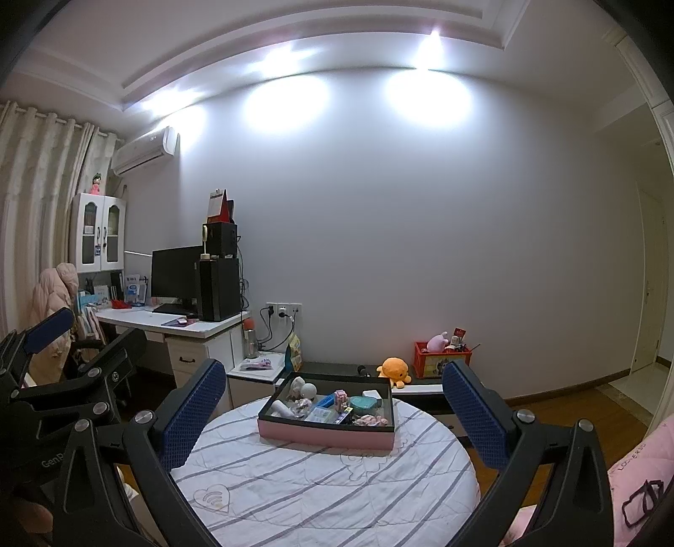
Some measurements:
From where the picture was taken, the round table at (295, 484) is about 0.349 m away.
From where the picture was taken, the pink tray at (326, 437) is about 0.462 m away.
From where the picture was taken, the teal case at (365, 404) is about 0.569 m away.
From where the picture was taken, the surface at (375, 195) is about 1.551 m away.
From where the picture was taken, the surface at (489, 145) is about 1.386 m away.
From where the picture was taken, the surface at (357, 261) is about 1.605 m away.
